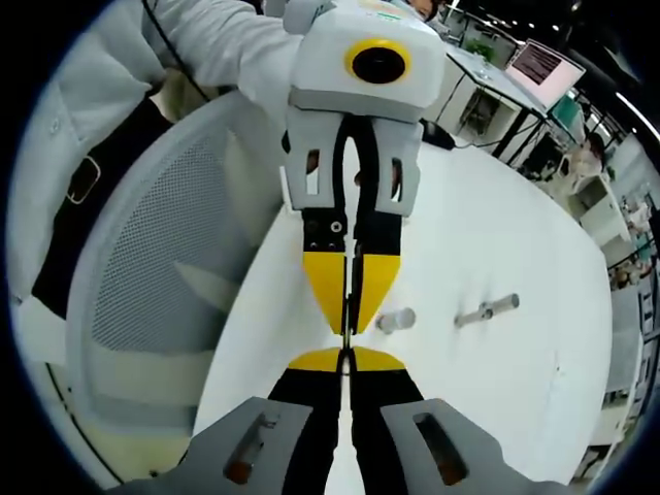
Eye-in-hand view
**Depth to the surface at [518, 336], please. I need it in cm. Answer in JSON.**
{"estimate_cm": 24.1}

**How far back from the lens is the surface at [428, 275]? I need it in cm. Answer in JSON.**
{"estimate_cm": 26.8}

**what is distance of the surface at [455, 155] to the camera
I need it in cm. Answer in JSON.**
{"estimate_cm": 38.8}

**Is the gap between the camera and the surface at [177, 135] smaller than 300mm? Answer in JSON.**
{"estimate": true}

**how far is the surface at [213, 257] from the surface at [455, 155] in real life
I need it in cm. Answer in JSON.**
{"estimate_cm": 48.3}

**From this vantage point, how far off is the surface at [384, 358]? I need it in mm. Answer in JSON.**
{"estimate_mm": 92}

